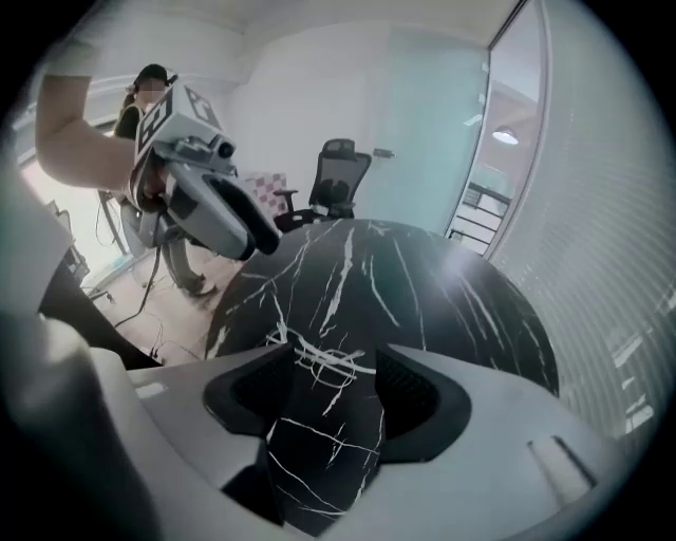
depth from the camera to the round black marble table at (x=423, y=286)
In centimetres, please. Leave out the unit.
32.9
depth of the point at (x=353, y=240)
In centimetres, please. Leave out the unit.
46.9
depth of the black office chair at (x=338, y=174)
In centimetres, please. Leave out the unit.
130.3
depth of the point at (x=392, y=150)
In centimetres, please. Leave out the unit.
125.7
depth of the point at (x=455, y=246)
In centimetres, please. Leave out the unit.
51.3
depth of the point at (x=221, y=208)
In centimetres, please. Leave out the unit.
9.4
